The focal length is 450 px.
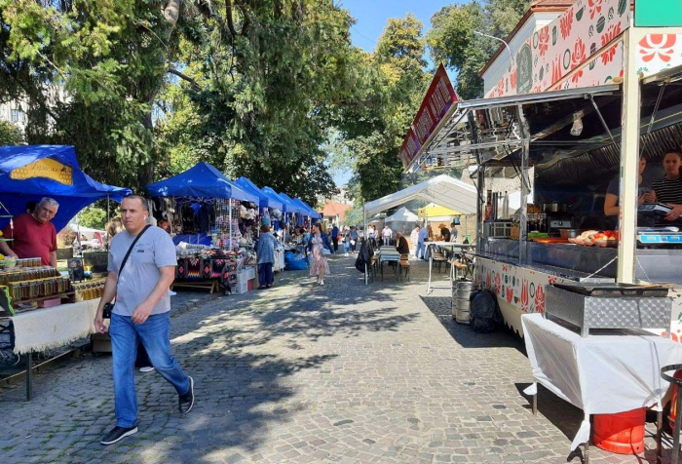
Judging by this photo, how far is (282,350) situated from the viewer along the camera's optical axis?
5.89 meters

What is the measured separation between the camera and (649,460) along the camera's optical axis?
3.03m

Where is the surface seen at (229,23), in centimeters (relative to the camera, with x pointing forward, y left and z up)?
(1041, 259, 484)

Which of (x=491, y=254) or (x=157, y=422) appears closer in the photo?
(x=157, y=422)

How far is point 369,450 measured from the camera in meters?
3.24

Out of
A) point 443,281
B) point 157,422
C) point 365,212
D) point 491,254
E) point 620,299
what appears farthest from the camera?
point 365,212

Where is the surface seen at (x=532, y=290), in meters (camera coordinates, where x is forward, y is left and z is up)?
(5.00, -2.14, -0.65)

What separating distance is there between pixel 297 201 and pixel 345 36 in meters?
11.4

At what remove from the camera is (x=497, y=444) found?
10.9 feet

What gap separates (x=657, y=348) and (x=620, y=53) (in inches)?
102

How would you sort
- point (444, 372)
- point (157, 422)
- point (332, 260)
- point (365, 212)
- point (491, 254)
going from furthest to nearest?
point (332, 260)
point (365, 212)
point (491, 254)
point (444, 372)
point (157, 422)

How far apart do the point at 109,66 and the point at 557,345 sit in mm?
6982

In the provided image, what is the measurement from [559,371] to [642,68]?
266 centimetres

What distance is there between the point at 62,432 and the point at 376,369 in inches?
118

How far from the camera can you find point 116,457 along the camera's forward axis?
3.17 m

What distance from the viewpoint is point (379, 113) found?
1277 cm

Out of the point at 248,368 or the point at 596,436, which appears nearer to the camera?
the point at 596,436

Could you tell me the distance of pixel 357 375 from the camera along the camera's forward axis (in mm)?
4875

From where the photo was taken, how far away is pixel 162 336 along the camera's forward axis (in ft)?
11.6

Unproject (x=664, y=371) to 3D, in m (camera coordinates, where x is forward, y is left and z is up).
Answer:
(2.76, -2.00, -0.86)

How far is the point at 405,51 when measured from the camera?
111 ft

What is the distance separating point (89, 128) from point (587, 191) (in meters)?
10.2
